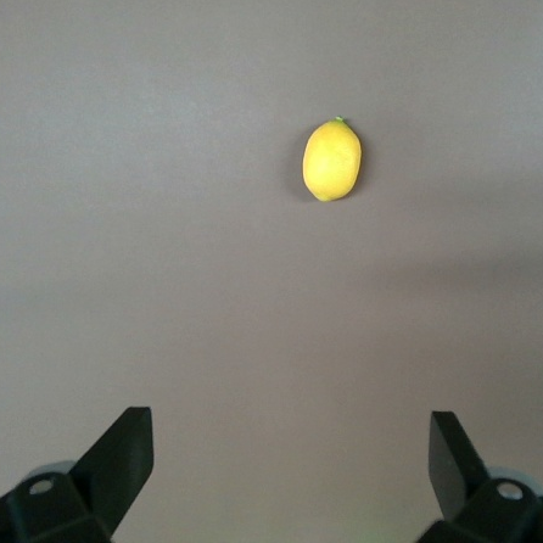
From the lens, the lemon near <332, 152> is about 50.2 cm away.
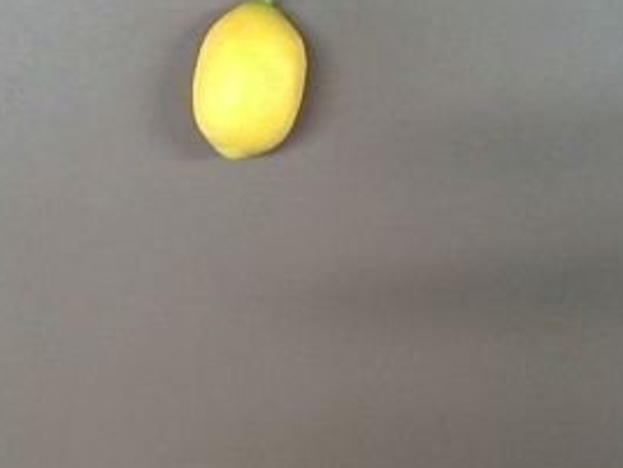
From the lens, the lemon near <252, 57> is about 49.2 cm away.
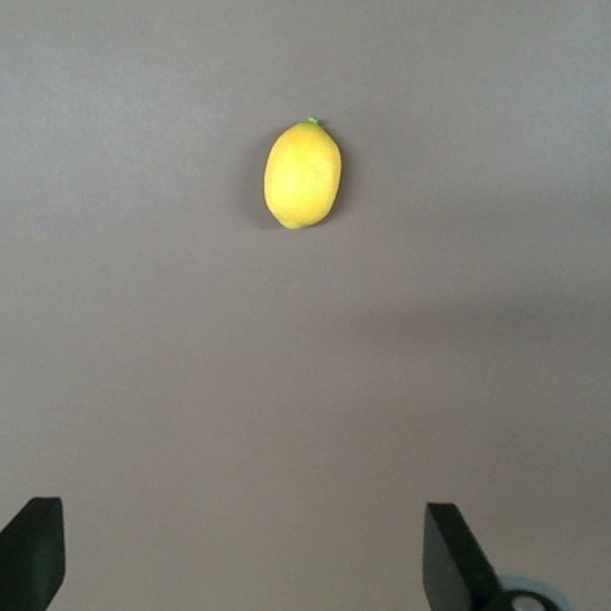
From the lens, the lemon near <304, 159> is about 49.4 cm away.
